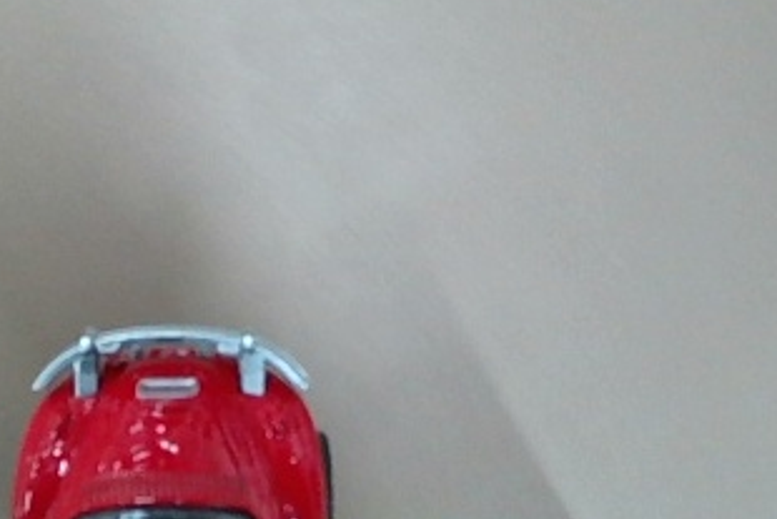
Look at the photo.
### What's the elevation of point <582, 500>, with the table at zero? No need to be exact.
0 centimetres.

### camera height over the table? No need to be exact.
31 centimetres.

